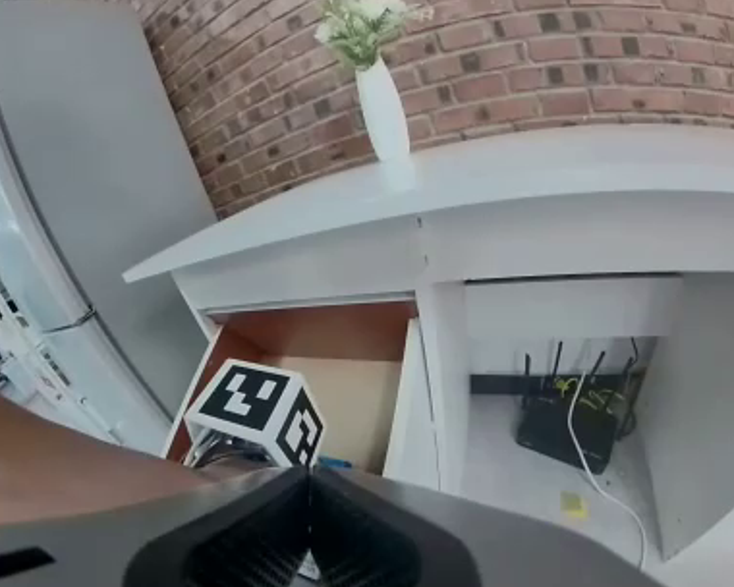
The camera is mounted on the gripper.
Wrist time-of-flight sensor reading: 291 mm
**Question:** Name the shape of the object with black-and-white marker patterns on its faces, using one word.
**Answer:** Cube

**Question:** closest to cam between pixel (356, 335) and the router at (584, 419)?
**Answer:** pixel (356, 335)

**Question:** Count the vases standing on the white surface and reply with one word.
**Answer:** One

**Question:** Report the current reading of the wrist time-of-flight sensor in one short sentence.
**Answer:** The wrist time-of-flight sensor reads 291 mm.

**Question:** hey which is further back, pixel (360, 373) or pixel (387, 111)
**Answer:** pixel (387, 111)

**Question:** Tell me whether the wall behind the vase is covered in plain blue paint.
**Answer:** No, it's brick.

